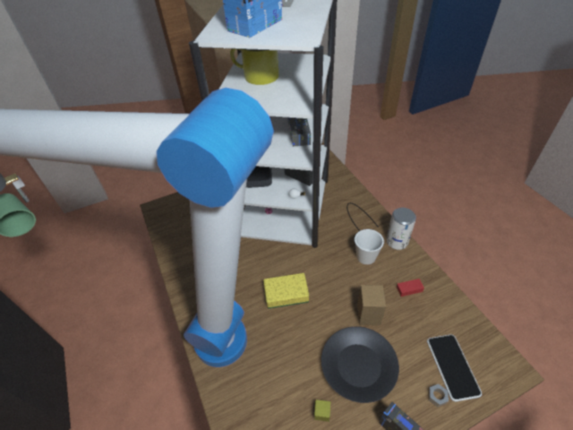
Prompt: How much more remote from the camera is the can at (400, 227) than the mug at (258, 65) in centimetres?
Response: 17.6 cm.

Prompt: How much more remote from the camera is the cup at (370, 244) than the point at (362, 364) in centimetres?
Response: 21.5 cm.

Prompt: How much more remote from the camera is the phone at (454, 368) than the point at (199, 174) in centimetres?
Response: 47.2 cm.

